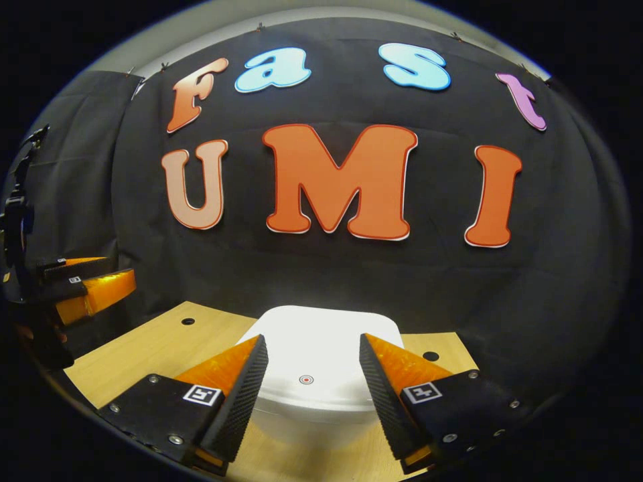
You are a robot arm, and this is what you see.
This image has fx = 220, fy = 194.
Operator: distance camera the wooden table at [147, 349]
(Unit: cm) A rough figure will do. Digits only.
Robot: 42
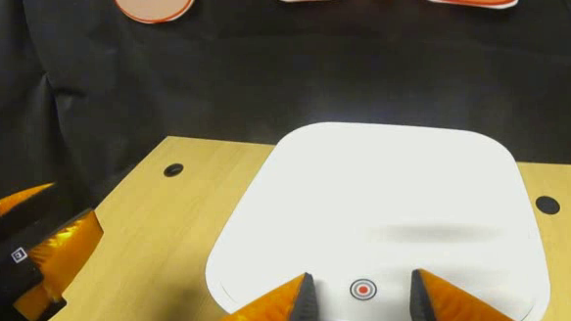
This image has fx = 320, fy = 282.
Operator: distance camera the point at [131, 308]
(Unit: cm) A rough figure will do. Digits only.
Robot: 46
